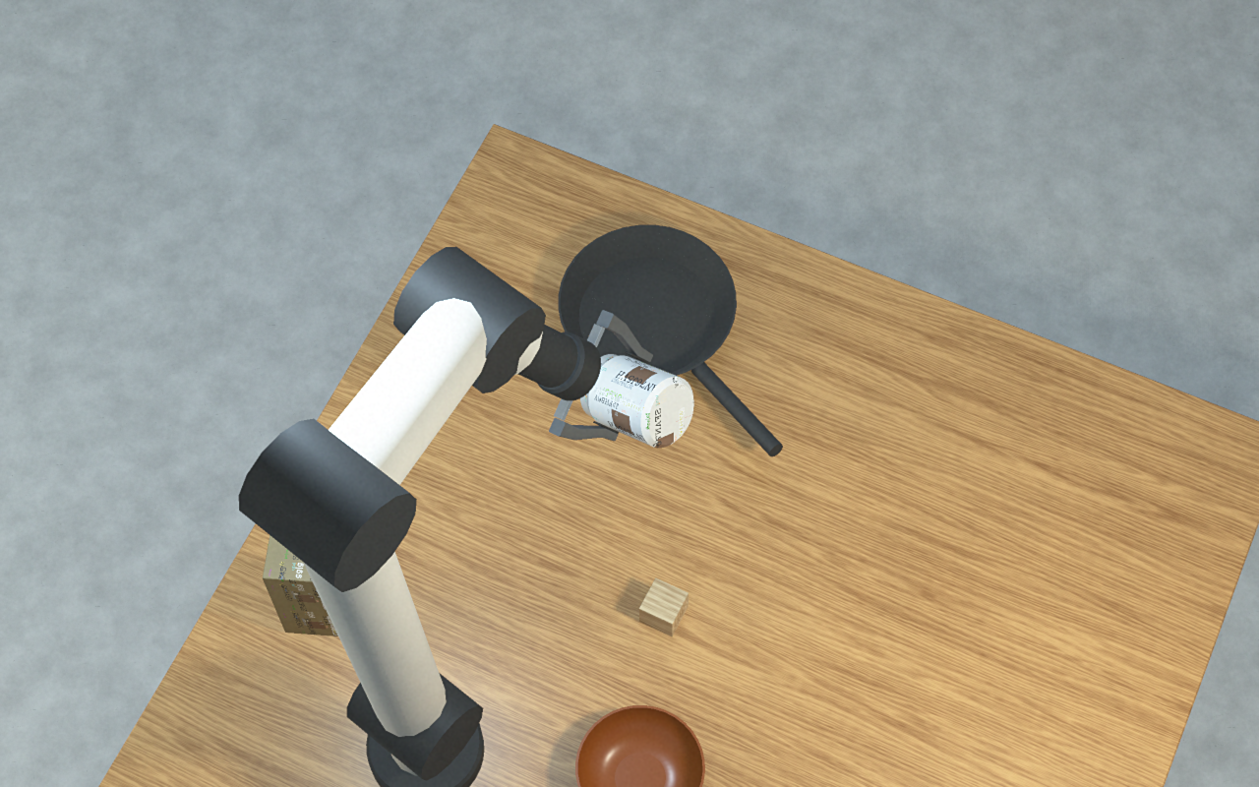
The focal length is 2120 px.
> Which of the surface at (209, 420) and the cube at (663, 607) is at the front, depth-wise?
cube at (663, 607)
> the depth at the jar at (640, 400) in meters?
2.38
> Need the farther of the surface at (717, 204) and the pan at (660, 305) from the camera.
surface at (717, 204)
